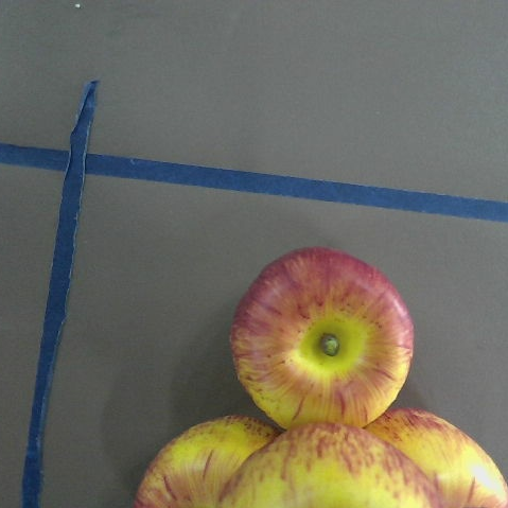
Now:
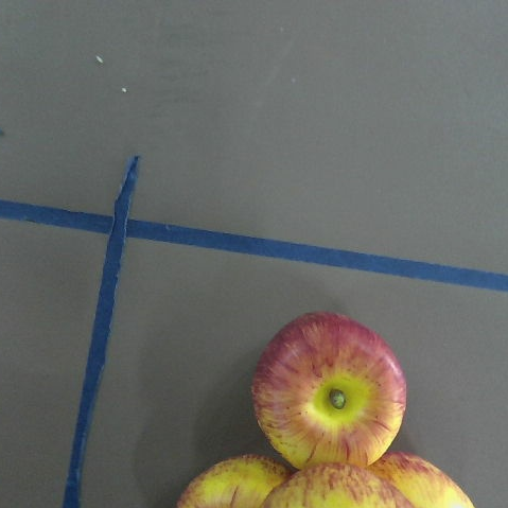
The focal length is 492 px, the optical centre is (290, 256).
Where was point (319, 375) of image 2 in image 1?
[307, 317]
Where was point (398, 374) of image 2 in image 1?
[402, 314]
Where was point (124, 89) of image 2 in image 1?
[78, 4]
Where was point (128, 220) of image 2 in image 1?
[87, 154]
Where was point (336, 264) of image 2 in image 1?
[329, 198]
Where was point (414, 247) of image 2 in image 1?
[419, 176]
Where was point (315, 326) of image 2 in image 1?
[301, 259]
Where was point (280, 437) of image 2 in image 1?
[261, 391]
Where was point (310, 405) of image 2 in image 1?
[296, 352]
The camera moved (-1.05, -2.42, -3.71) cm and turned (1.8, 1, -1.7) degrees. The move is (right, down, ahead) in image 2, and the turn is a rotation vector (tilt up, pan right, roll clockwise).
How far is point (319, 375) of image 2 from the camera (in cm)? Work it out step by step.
In image 1: (307, 317)
Lens distortion: small
Corrected for the turn = (307, 317) rotated by (-1.8, -1, 1.7) degrees = (296, 333)
Shift in y = 333 − 375 = -42 px
Pixels from centre = 333 − 256 = 77 px
Depth = (focal length × move down − pixels from centre × move ahead) ÷ shift = (492 × (-2.42) − 77 × (-3.71)) ÷ (-42) = (-1190.64 − (-285.67)) ÷ (-42) = -904.97 ÷ (-42) = 21.5 cm
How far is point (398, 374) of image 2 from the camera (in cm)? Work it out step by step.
In image 1: (402, 314)
Lens distortion: small
Corrected for the turn = (402, 314) rotated by (-1.8, -1, 1.7) degrees = (391, 333)
Shift in y = 333 − 374 = -41 px
Pixels from centre = 333 − 256 = 77 px
Depth = (focal length × move down − pixels from centre × move ahead) ÷ shift = (492 × (-2.42) − 77 × (-3.71)) ÷ (-41) = (-1190.64 − (-285.67)) ÷ (-41) = -904.97 ÷ (-41) = 22.1 cm
